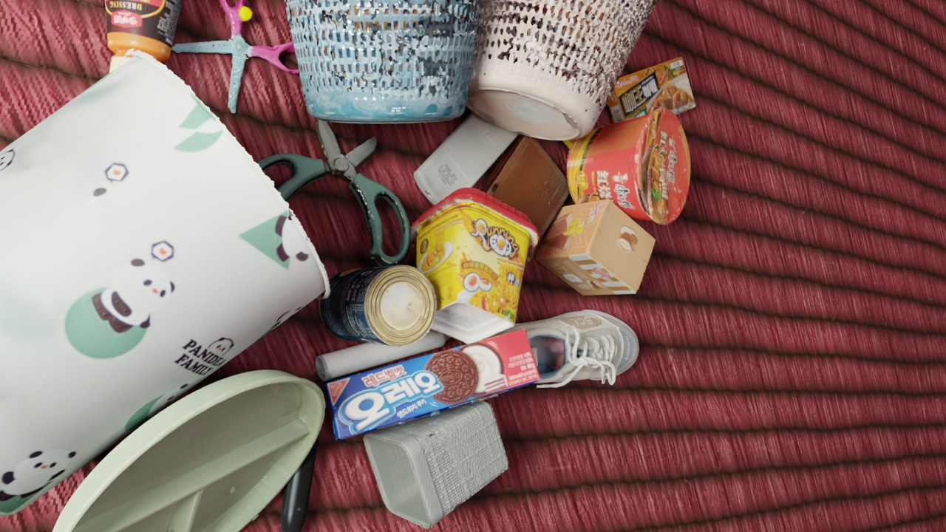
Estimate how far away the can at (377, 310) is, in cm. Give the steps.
Opposite edges: (319, 305), (436, 305)
Actual size ≈ 11.2 cm
Apparent size = 436 - 319 = 117 px
Focal length ≈ 680 px
Depth = focal length * actual size / apparent size = 680 * 11.2 / 117 = 65.1 cm
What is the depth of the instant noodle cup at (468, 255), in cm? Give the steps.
Opposite edges: (471, 187), (471, 343)
Actual size ≈ 16.0 cm
Apparent size = 343 - 187 = 156 px
Depth = focal length * actual size / apparent size = 680 * 16.0 / 156 = 69.7 cm
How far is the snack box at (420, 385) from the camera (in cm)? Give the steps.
Opposite edges: (331, 412), (533, 354)
Actual size ≈ 20.8 cm
Apparent size = sqrt((533 - 331)^2 + (412 - 354)^2) = 210 px
Depth = focal length * actual size / apparent size = 680 * 20.8 / 210 = 67.4 cm
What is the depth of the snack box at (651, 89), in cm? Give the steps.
Opposite edges: (607, 105), (689, 82)
Actual size ≈ 11.8 cm
Apparent size = sqrt((689 - 607)^2 + (105 - 82)^2) = 85 px
Depth = focal length * actual size / apparent size = 680 * 11.8 / 85 = 94.4 cm
